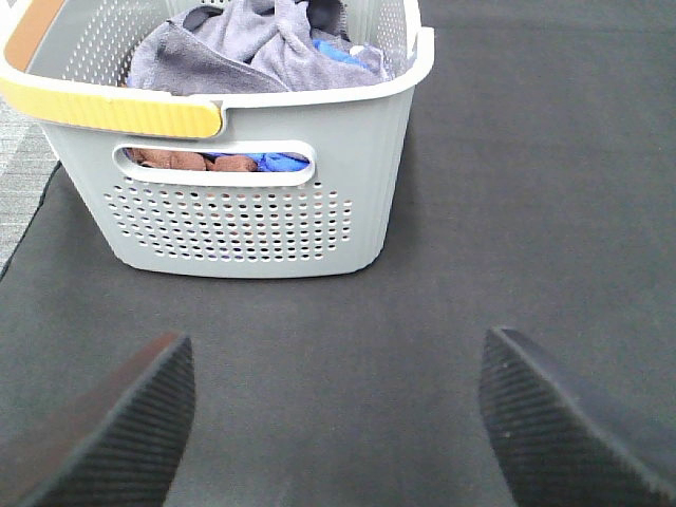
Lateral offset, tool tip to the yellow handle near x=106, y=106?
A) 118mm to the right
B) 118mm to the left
B
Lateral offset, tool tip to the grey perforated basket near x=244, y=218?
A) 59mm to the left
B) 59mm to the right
A
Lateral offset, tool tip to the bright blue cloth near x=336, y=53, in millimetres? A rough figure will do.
7mm to the right
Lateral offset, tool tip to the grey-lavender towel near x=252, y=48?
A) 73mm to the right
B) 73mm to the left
B
